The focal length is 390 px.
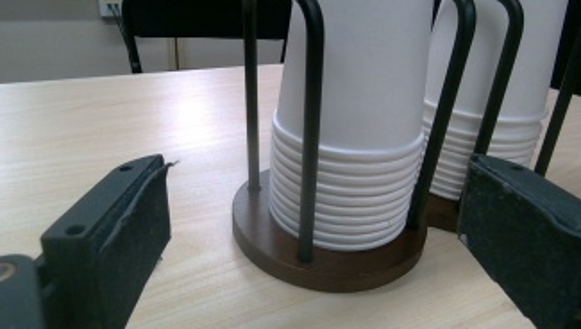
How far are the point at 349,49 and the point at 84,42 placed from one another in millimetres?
1491

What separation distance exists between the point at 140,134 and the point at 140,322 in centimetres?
19.5

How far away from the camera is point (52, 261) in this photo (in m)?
0.063

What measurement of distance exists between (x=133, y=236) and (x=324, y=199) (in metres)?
0.112

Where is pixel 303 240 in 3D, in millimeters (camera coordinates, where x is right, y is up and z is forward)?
(6, -35, 179)

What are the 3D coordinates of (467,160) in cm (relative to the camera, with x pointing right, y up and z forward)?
(10.0, 0.3, 22.2)

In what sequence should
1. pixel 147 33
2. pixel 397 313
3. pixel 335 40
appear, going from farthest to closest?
pixel 147 33 → pixel 397 313 → pixel 335 40

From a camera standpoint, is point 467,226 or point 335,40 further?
point 335,40

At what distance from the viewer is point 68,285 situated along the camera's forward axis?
64 millimetres

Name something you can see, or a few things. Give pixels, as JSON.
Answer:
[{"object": "wire hoops", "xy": [308, 106]}]

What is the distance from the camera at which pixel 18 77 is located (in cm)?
131.8

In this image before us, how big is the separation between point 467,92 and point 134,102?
31.2cm

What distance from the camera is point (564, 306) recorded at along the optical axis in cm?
6.7

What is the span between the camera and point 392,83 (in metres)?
0.160

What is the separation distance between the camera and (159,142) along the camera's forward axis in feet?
1.024

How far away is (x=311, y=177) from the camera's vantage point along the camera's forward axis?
16.4 cm

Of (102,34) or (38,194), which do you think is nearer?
(38,194)

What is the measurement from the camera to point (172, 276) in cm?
18.4
